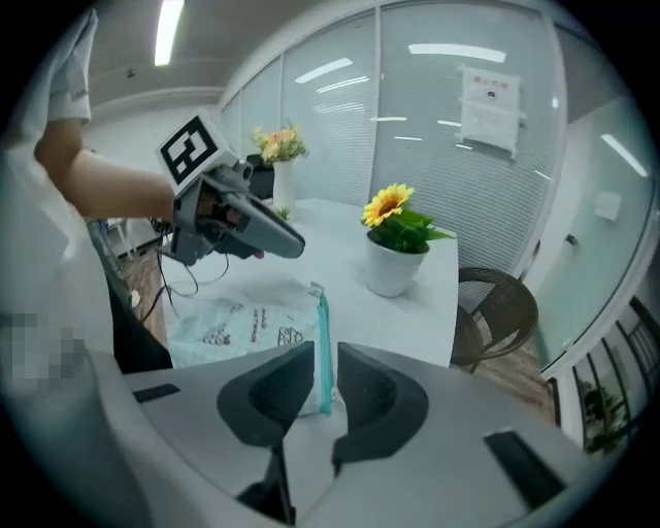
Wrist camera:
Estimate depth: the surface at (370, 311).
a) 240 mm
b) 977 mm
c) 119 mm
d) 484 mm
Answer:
a) 240 mm
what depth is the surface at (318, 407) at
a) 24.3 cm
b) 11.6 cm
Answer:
b) 11.6 cm
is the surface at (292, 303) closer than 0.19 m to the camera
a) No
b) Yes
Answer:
a) No
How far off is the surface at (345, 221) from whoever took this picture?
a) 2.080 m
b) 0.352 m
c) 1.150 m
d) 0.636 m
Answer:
d) 0.636 m
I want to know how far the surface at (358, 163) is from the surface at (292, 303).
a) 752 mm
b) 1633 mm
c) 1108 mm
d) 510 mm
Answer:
c) 1108 mm
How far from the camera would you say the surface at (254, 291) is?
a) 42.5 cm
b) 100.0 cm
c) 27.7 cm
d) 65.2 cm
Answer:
c) 27.7 cm
